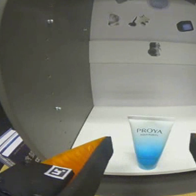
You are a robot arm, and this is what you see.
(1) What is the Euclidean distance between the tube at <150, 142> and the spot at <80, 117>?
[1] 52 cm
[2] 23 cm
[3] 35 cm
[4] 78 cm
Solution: 2
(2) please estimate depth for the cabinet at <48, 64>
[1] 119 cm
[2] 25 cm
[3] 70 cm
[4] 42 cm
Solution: 2
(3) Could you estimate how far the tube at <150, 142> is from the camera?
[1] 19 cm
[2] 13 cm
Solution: 1
